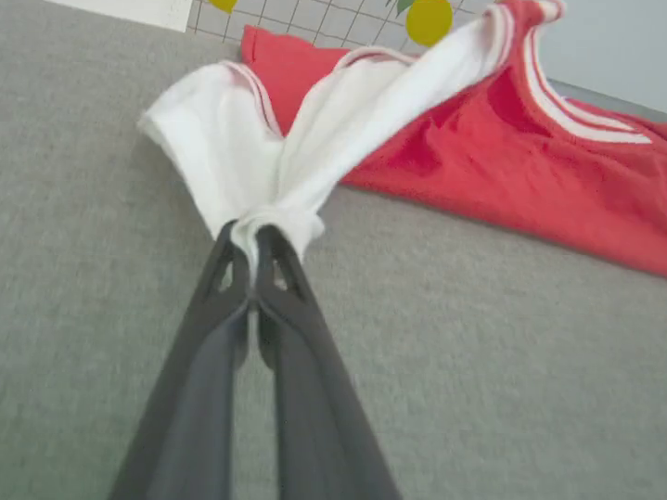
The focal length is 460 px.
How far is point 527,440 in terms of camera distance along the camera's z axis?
153 millimetres

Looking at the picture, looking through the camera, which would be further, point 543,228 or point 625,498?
point 543,228

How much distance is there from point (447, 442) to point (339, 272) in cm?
5.7

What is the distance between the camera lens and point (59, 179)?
0.132m

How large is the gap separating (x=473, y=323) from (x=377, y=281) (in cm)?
3.6

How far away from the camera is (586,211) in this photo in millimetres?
229

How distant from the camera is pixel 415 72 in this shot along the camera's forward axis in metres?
0.157

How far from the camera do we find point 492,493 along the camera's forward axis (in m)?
0.138

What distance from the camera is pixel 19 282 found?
11.0 cm

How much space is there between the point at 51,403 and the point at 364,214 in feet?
0.401

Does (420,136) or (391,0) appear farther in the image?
(391,0)

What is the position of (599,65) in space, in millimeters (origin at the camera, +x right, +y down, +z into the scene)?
(565, -399, 1050)

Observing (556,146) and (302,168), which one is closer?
(302,168)

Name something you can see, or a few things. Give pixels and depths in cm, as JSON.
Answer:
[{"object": "red jersey", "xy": [569, 163], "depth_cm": 23.8}]

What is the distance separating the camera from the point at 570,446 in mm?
159

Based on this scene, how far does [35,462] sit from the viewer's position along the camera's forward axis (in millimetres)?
92

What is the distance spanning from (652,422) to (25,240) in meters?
0.213

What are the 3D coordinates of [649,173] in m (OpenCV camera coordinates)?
(0.152, -0.038, 0.249)
